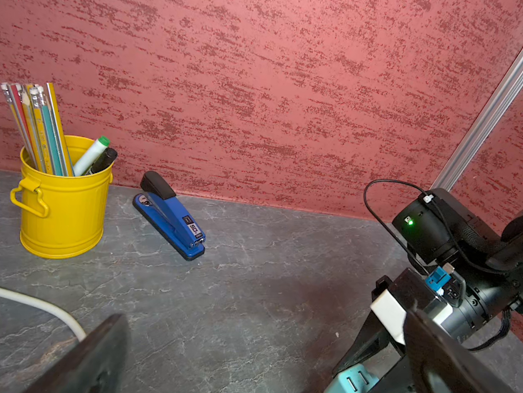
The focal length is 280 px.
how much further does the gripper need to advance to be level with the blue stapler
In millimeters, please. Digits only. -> 307
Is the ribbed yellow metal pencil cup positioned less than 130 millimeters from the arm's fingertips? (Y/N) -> N
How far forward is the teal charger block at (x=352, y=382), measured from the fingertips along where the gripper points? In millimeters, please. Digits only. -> 93
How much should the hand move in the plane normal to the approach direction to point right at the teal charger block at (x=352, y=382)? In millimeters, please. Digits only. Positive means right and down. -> [85, 211]
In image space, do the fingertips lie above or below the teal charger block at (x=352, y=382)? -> above
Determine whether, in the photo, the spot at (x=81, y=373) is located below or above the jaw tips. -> below
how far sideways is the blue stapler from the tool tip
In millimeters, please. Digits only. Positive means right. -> -168
